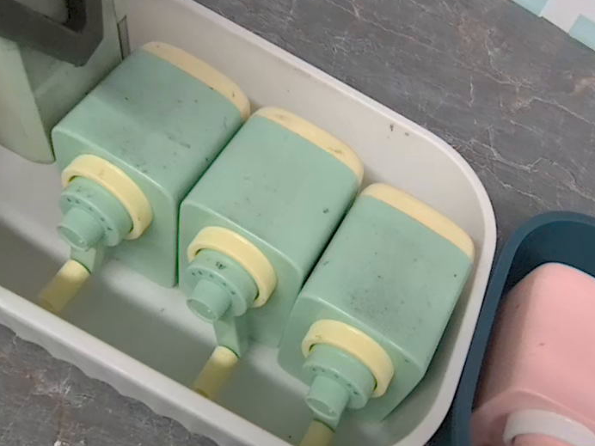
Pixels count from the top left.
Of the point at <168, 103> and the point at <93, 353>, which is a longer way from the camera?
the point at <168, 103>

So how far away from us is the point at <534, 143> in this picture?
approx. 39.1cm

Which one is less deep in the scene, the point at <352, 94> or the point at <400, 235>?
the point at <400, 235>

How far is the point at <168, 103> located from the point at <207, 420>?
approx. 11.5cm

